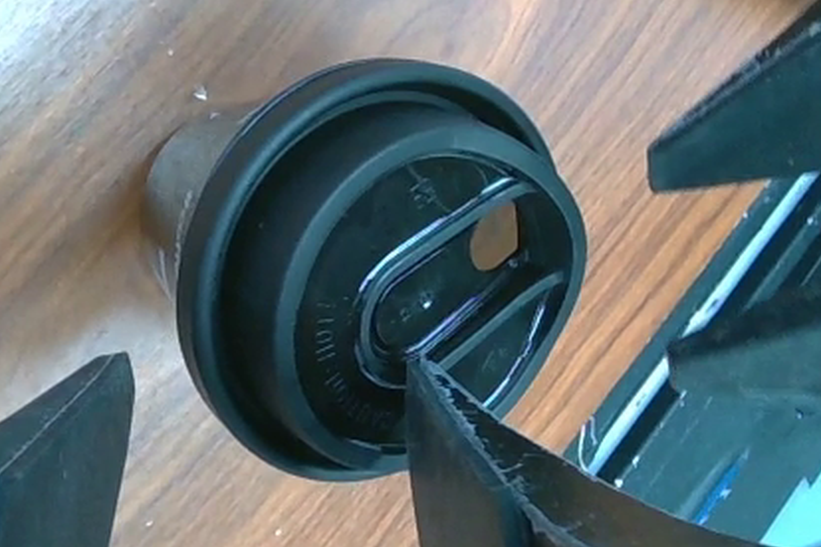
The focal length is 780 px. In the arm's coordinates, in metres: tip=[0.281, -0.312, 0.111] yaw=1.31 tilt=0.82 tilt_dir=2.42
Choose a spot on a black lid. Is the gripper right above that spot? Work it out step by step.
Black lid: at (332, 268)
Going straight down, the gripper lands at: (265, 372)
Error right in the picture ≈ 0.011 m
Error up in the picture ≈ 0.021 m
Picture right, in the arm's axes = (cos(yaw), sin(yaw)) = (cos(1.31), sin(1.31)) = (0.258, 0.966)
Picture up, in the arm's axes = (-sin(yaw), cos(yaw)) = (-0.966, 0.258)
Move = error right × picture right + error up × picture up = 0.011 × (0.258, 0.966) + 0.021 × (-0.966, 0.258) = (-0.017, 0.016) m
Goal = tip + move = (0.281, -0.312) + (-0.017, 0.016) = (0.264, -0.296) m
Length of the move = √((-0.017)² + 0.016²) = 0.023 m
Lined up (within 0.02 m)? 0.023 ≥ 0.02, so no
